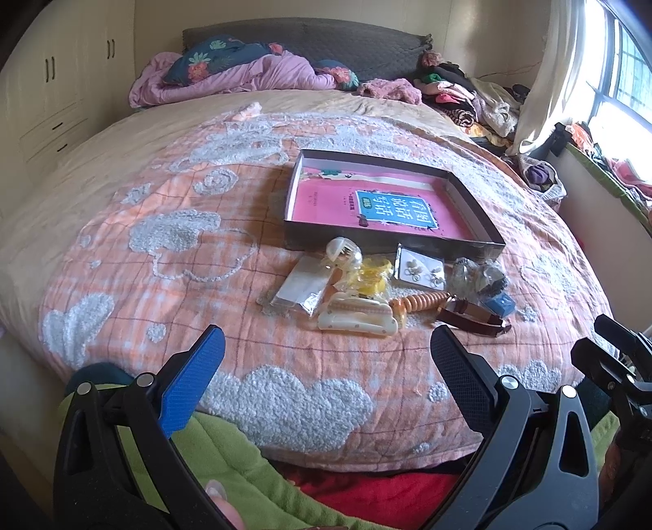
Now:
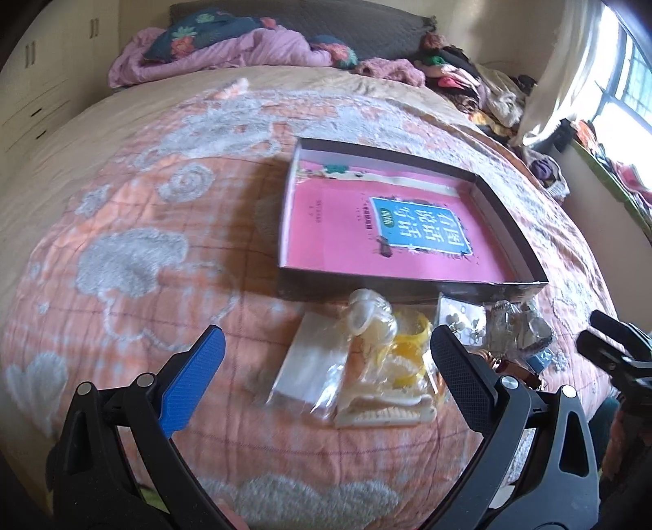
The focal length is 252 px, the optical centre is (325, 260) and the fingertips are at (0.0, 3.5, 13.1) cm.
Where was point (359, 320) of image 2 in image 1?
[333, 249]
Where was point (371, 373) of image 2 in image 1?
[342, 284]
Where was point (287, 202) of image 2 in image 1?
[292, 192]
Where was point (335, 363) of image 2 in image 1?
[320, 282]
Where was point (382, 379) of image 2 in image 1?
[351, 290]
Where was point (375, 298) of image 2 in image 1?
[348, 240]
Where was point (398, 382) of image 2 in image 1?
[362, 291]
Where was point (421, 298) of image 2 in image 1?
[388, 250]
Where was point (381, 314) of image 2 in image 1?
[350, 247]
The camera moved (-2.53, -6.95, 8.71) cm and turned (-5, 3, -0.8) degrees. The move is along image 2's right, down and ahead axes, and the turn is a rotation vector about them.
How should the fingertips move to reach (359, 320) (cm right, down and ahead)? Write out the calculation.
Match in image 1: (333, 249)
Lens distortion: small
Without the rotation = (333, 249) rotated by (5, -3, 0.8) degrees = (320, 227)
Shift in y = 227 - 320 = -93 px
Pixels from centre = 227 - 260 = -33 px
Depth = (focal length * move down - pixels from centre * move ahead) / shift = (252 * (-6.95) - (-33) * 8.71) / (-93) = (-1751.4 - (-287.43)) / (-93) = -1463.97 / (-93) = 15.7 cm
Right of the camera = (x - centre x) * depth / focal length = (359 - 325) * 15.7 / 252 = 2.1 cm
Down from the camera = (y - centre y) * depth / focal length = (320 - 260) * 15.7 / 252 = 3.7 cm
Offset = (right, down, depth) - fingertips = (2.1, 3.7, 15.7) - (0.0, 3.5, 13.1) = (2.1, 0.2, 2.6) cm
Is that point where the fingertips would close? no
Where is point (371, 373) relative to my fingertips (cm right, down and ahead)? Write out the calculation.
Match in image 1: (342, 284)
Lens distortion: too large to triangulate
Depth ≈ 15.4 cm
Right of the camera ≈ 3.1 cm
Down from the camera ≈ 7.5 cm
Offset = (right, down, depth) - fingertips = (3.1, 7.5, 15.4) - (0.0, 3.5, 13.1) = (3.1, 4.0, 2.3) cm
Is that point where the fingertips would close? no
